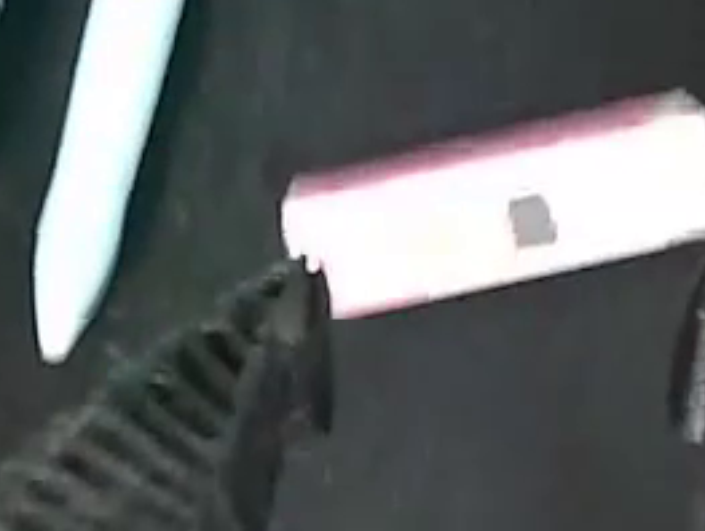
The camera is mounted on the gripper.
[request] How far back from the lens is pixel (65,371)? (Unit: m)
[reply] 0.188 meters.
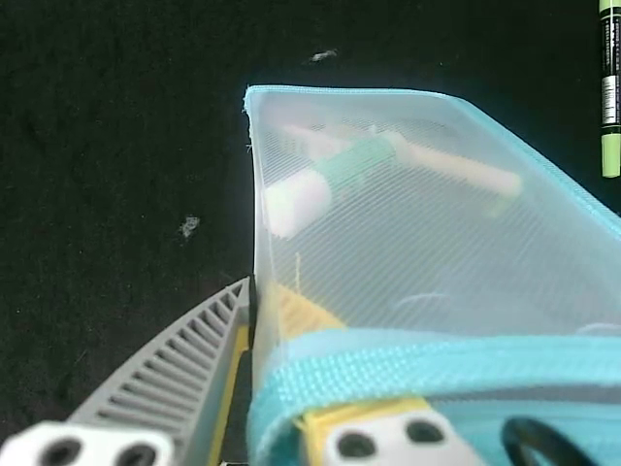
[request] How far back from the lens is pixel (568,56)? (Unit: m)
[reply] 0.297 meters.
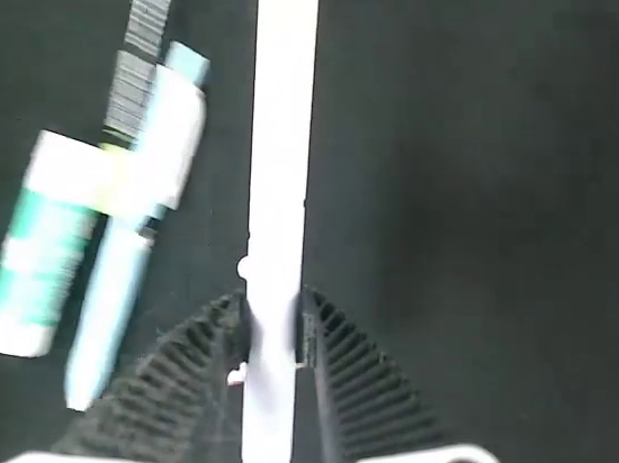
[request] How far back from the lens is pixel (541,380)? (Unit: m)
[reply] 0.206 meters.
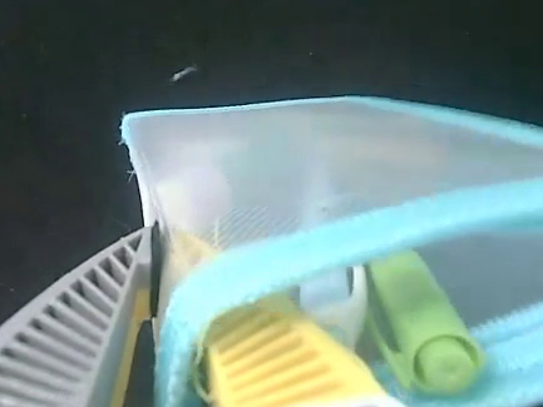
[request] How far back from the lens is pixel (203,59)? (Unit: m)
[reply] 0.374 meters.
